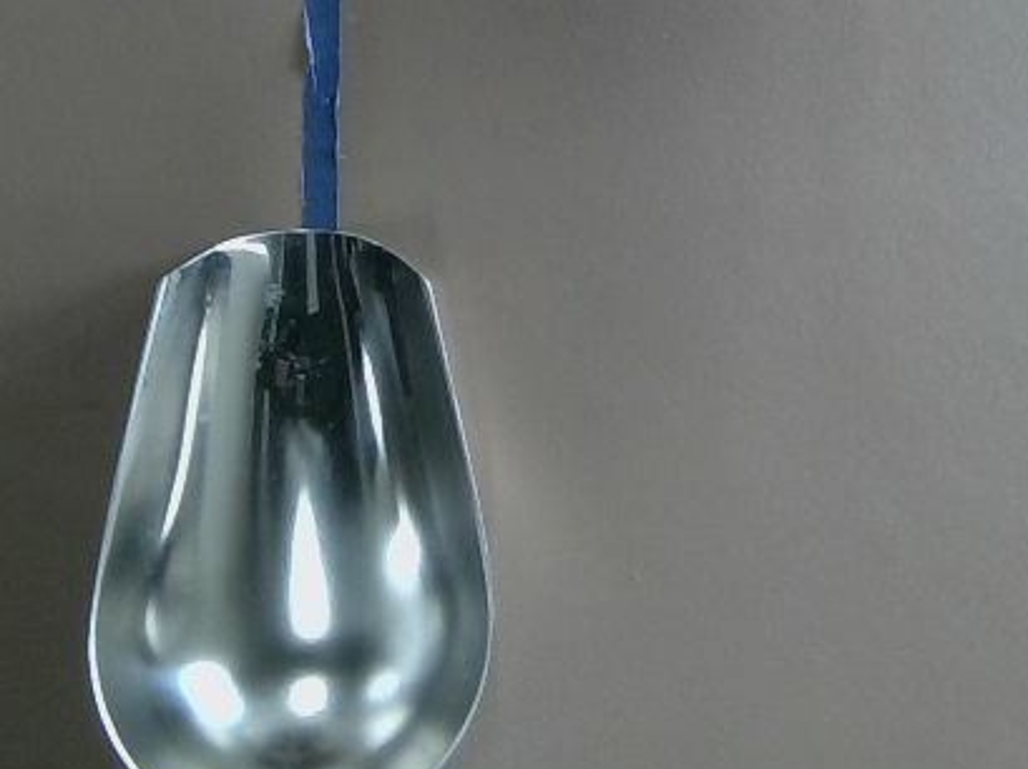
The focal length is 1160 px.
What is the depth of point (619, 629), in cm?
32.5
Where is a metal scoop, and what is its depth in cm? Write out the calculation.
Location: (292, 609)
Opposite edges: (104, 536), (481, 536)
Size in pixels = 481 − 104 = 377 px
Actual size ≈ 9.5 cm
Depth = focal length × actual size ÷ size in pixels = 1160 × 9.5 ÷ 377 = 29.2 cm
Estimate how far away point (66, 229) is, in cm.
31.9
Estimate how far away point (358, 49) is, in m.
0.321
